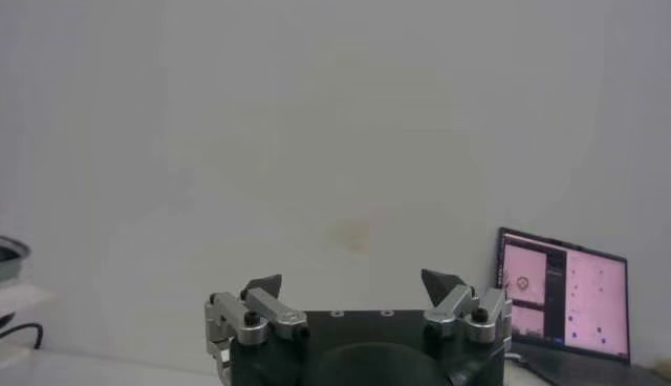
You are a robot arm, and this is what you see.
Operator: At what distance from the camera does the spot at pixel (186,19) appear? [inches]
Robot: 27.4 in
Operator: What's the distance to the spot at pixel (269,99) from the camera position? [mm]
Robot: 707 mm
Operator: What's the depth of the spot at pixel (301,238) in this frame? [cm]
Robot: 70.2 cm
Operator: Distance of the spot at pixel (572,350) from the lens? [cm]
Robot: 74.2 cm
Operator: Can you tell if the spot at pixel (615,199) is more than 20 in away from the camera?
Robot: Yes
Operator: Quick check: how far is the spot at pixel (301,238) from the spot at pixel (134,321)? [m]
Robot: 0.345 m
